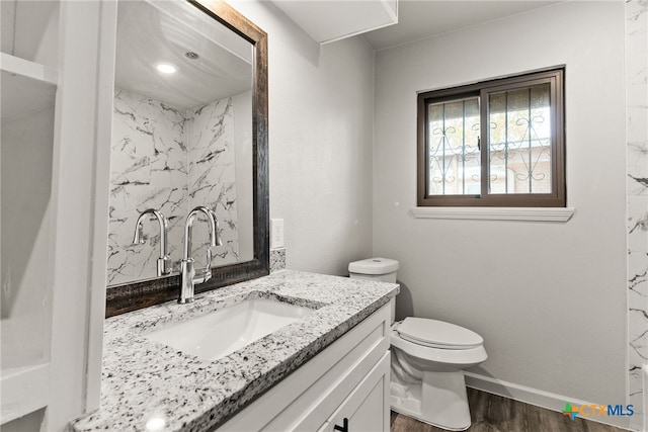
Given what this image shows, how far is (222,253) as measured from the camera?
3.72 ft

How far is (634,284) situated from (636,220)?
335 mm

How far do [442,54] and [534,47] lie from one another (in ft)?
1.75

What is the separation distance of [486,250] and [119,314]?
6.44 ft

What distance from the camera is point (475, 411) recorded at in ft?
5.81

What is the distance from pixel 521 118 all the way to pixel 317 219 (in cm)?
147

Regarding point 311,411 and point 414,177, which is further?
point 414,177

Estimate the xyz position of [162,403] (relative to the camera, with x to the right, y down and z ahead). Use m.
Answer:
(-0.23, 0.26, 0.44)

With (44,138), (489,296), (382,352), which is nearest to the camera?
(44,138)

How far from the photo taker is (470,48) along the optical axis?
2.08m

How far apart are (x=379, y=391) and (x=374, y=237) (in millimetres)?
1420

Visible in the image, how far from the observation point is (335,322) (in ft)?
2.55

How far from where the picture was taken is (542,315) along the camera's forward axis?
6.07 feet

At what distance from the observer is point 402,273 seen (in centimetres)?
228

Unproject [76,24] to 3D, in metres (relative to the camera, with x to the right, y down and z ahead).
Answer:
(-0.33, -0.25, 0.42)

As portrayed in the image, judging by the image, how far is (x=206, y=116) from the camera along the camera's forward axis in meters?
1.08

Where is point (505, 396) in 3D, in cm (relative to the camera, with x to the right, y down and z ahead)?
(111, 110, 192)

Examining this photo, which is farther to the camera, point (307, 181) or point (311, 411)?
point (307, 181)

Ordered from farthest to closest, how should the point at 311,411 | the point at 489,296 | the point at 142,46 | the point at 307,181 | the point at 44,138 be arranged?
the point at 489,296 → the point at 307,181 → the point at 142,46 → the point at 311,411 → the point at 44,138

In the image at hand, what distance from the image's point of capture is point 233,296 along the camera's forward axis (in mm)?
1021

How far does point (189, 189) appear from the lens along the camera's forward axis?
1021 millimetres

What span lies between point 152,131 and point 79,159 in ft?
1.86

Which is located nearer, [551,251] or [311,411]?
[311,411]
